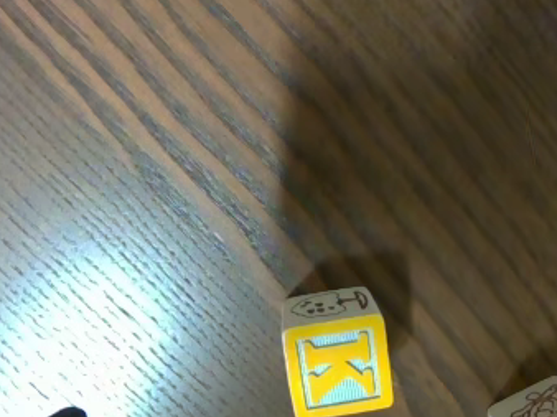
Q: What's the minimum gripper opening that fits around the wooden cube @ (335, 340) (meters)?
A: Probably around 0.029 m.
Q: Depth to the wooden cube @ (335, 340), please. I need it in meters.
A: The camera is 0.154 m from the wooden cube @ (335, 340).
